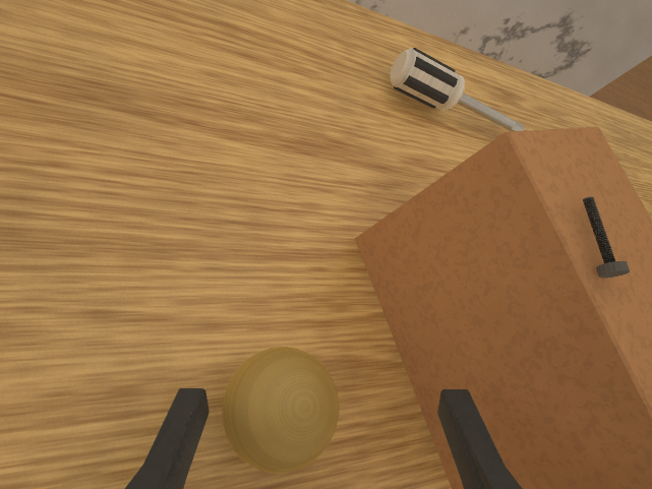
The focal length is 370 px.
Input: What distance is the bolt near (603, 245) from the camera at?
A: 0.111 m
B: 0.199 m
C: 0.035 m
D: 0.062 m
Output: A
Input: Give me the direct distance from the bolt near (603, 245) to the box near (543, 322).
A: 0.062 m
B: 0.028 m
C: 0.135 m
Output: B
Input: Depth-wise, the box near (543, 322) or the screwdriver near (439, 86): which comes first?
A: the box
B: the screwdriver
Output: A
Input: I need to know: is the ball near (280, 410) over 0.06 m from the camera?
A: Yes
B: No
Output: A
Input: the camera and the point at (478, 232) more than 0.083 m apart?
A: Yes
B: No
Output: A
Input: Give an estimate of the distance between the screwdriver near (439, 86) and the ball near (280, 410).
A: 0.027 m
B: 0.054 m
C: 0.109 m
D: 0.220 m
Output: D
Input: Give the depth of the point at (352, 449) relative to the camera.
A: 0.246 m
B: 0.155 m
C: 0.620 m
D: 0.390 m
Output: B
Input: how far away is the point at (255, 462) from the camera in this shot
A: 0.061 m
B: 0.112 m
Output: B
